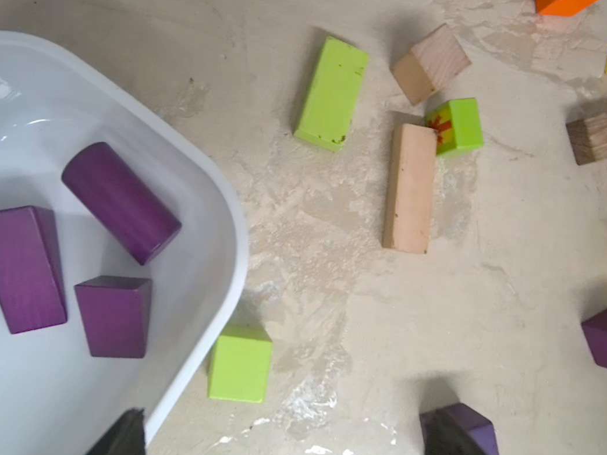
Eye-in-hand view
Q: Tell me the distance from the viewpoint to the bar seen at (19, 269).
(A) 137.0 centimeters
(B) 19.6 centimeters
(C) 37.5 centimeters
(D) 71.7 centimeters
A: B
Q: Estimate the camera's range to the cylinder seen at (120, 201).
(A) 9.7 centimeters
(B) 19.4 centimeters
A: B
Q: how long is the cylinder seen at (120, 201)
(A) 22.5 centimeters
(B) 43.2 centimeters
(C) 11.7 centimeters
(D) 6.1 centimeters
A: D
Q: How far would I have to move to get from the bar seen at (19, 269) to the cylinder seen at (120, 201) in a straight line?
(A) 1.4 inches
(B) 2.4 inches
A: B
